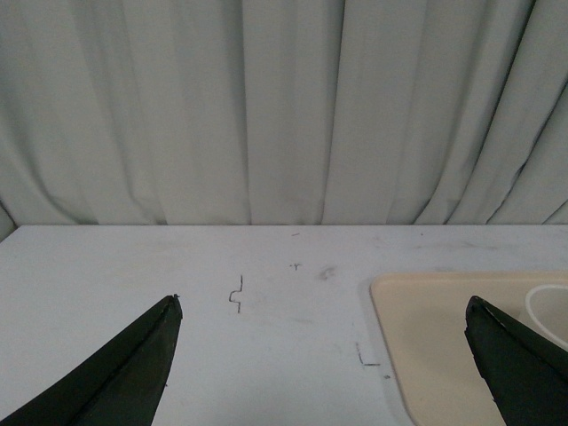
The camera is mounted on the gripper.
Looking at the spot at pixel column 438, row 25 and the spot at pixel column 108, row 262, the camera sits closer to the spot at pixel column 438, row 25.
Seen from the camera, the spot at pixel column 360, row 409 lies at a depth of 32.9 cm.
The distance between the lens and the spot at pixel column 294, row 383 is 35.3 cm.
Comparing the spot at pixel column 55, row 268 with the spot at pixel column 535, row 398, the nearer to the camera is the spot at pixel column 535, row 398.
